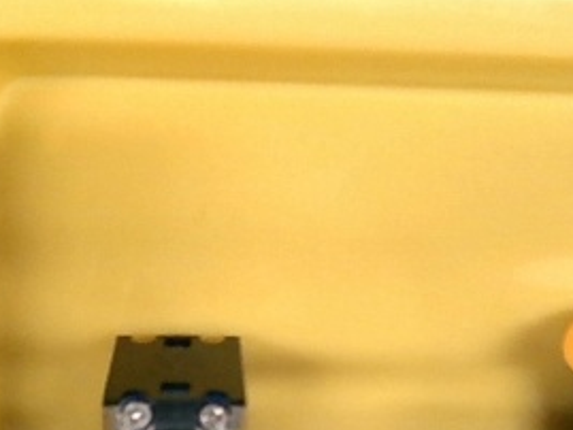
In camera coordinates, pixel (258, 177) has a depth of 19.1 centimeters.
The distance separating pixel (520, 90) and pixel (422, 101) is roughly 2.1 centimeters.
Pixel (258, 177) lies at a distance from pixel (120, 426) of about 6.4 centimeters.
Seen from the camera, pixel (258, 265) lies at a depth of 19.6 centimeters.
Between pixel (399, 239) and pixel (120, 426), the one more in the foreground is pixel (120, 426).
